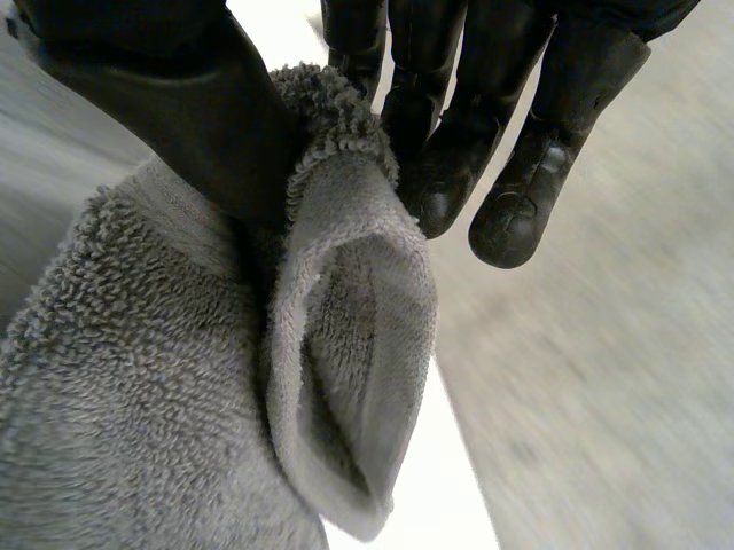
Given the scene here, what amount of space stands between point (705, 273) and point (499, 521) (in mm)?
383

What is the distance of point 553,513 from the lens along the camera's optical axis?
0.54 m

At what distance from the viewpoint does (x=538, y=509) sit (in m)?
0.55

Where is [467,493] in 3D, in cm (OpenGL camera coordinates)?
(12.5, -26.6, -53.8)

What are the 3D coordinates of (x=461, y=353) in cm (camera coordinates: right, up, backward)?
(13.5, -11.3, -61.8)

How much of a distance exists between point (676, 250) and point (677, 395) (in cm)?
16.5

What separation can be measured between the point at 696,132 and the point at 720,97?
0.147ft

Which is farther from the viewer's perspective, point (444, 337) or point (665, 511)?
point (444, 337)

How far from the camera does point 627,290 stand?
537 mm

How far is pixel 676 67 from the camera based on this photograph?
548 millimetres

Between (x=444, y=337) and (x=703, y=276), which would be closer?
(x=703, y=276)

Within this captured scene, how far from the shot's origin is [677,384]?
0.50 m

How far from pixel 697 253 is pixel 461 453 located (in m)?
0.37

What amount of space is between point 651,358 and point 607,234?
0.507 feet

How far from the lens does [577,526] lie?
0.52m

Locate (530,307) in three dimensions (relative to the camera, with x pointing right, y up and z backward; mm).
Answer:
(217, -47, -586)

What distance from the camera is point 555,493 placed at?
0.54m

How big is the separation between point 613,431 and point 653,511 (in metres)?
0.09

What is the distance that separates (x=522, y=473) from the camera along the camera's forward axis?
1.834ft

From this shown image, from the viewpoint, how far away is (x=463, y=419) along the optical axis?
0.60 meters
